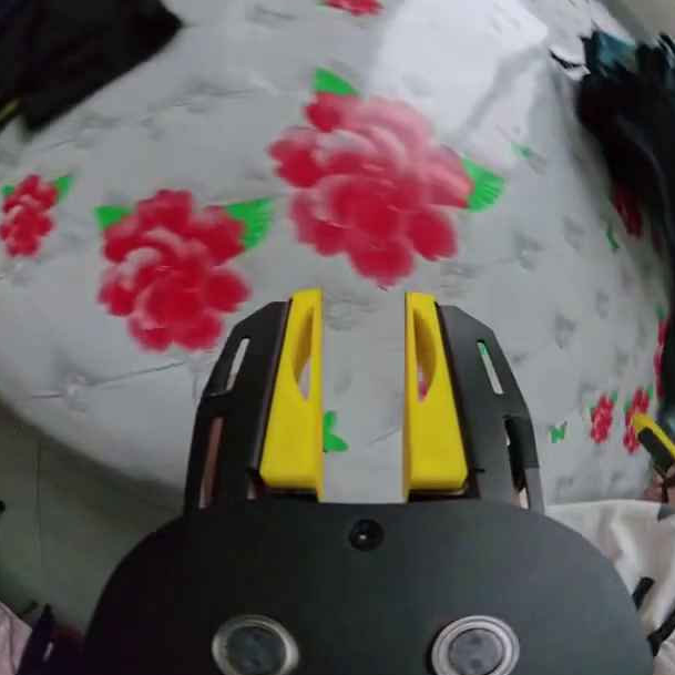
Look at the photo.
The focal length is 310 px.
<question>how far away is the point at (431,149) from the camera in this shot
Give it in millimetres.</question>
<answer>Somewhere near 244 millimetres.</answer>
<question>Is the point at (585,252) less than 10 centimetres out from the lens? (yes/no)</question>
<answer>No</answer>
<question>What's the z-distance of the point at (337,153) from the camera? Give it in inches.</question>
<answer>8.8 inches from the camera.</answer>
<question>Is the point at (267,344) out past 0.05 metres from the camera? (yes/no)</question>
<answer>Yes</answer>
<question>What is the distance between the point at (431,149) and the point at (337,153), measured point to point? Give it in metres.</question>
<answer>I get 0.094 metres.</answer>
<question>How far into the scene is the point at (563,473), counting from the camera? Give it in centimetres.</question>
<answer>Roughly 29.0 centimetres from the viewpoint.</answer>
